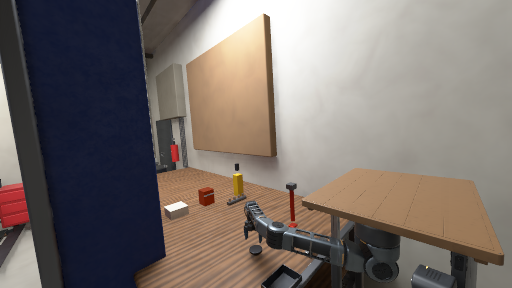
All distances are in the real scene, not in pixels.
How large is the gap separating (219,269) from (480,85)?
6.687ft

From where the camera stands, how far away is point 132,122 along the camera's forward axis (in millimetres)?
1116

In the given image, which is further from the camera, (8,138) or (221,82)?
(8,138)

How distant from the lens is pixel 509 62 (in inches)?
43.39

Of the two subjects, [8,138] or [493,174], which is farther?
[8,138]

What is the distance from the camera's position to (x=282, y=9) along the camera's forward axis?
2.177 m

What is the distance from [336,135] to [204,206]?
1.627 metres

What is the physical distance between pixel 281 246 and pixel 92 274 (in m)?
1.058

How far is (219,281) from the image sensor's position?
1040mm

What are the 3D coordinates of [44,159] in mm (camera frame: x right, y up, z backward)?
(-1008, -74, -874)

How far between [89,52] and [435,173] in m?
2.387

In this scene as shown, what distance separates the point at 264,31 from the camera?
226.3 cm

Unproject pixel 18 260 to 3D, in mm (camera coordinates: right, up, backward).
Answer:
(-3536, -1734, -2730)

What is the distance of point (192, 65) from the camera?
363.5 cm

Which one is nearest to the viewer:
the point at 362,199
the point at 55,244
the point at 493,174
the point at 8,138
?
the point at 362,199

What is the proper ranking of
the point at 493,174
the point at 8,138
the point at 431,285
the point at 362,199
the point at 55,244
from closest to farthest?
the point at 431,285 < the point at 362,199 < the point at 55,244 < the point at 493,174 < the point at 8,138

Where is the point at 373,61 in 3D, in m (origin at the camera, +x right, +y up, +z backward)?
(1.018, 0.715, -1.589)

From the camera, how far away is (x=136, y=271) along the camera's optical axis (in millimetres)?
1150

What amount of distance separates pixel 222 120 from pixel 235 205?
61.08 inches

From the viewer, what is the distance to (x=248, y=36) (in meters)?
2.457

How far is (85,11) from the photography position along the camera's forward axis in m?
0.959

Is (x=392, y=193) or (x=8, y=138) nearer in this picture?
(x=392, y=193)

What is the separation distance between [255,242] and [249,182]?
62.87 inches
